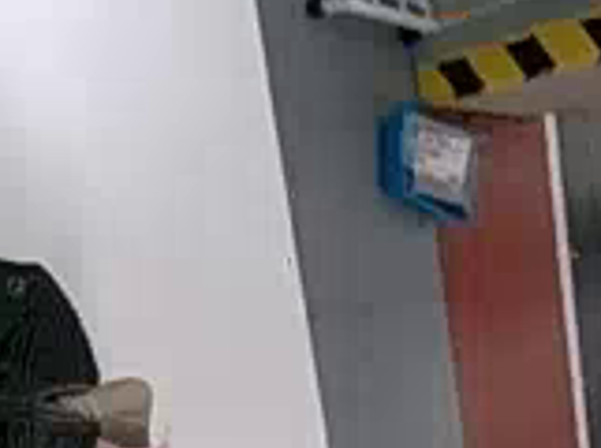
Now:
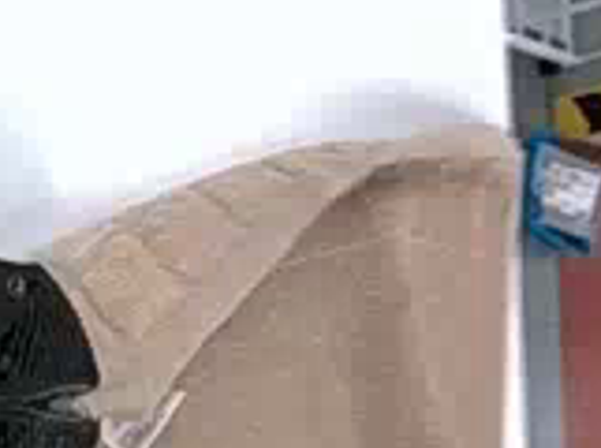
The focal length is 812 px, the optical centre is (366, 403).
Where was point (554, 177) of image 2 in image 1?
[425, 145]
